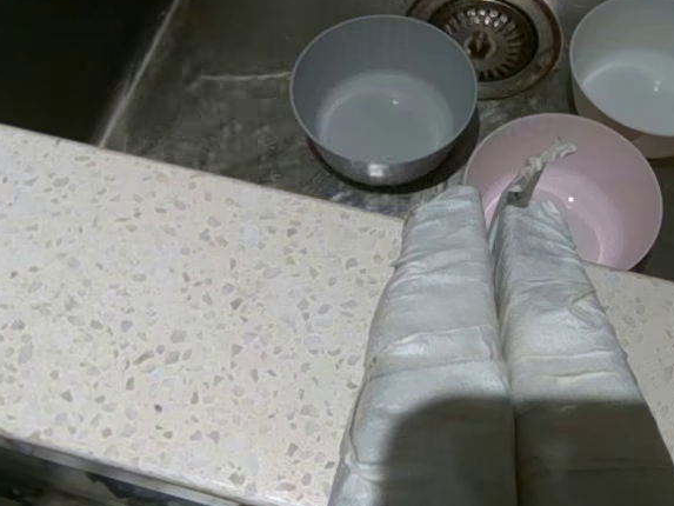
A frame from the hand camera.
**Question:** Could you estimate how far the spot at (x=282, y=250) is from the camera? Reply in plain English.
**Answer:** The range from the camera to the spot at (x=282, y=250) is 23.9 cm.

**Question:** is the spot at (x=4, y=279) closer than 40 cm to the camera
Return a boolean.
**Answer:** true

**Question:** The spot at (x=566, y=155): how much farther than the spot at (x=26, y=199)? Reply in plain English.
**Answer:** The depth gap between the spot at (x=26, y=199) and the farther spot at (x=566, y=155) is 22.4 cm.

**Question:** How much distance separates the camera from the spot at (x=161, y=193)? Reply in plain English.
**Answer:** The camera is separated from the spot at (x=161, y=193) by 25.1 cm.

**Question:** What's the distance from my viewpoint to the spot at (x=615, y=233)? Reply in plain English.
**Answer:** The spot at (x=615, y=233) is at a depth of 45.4 cm.

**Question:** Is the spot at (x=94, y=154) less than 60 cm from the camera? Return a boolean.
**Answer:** true

